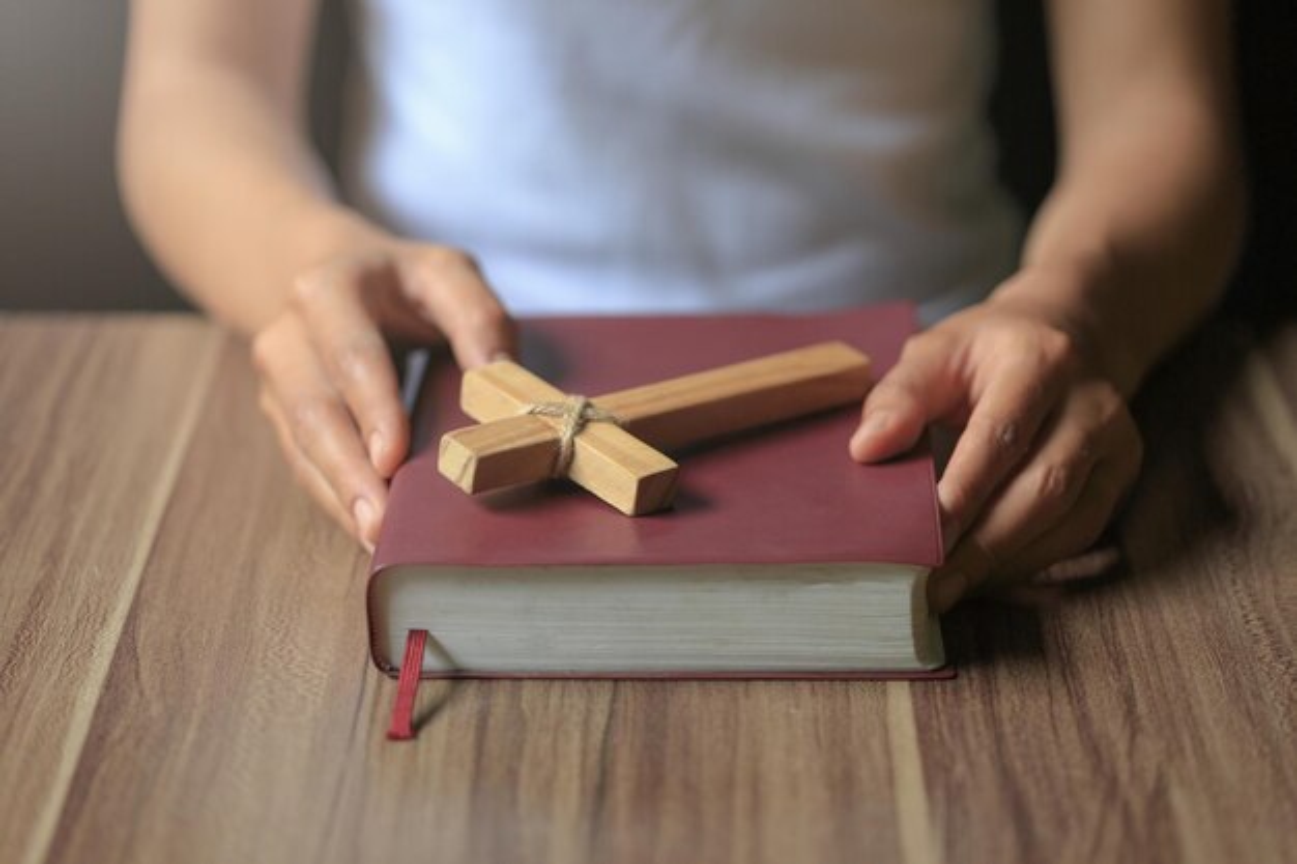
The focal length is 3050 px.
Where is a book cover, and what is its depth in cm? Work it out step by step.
Position in the image: (717, 479)
Endpoints: (394, 487), (925, 450)
Size in the image = sqrt((925 - 394)^2 + (487 - 450)^2) = 532 px
Actual size ≈ 13.7 cm
Distance = focal length * actual size / size in the image = 3050 * 13.7 / 532 = 78.5 cm
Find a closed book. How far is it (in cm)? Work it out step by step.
Position in the image: (688, 562)
Endpoints: (373, 558), (933, 508)
Size in the image = sqrt((933 - 373)^2 + (558 - 508)^2) = 562 px
Actual size ≈ 14.3 cm
Distance = focal length * actual size / size in the image = 3050 * 14.3 / 562 = 77.6 cm
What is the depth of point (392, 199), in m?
1.041
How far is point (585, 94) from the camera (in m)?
1.015
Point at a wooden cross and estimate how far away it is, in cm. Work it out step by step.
Position in the image: (632, 421)
Endpoints: (438, 458), (869, 380)
Size in the image = sqrt((869 - 438)^2 + (458 - 380)^2) = 438 px
Actual size ≈ 11.6 cm
Distance = focal length * actual size / size in the image = 3050 * 11.6 / 438 = 80.8 cm
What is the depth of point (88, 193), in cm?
118.8
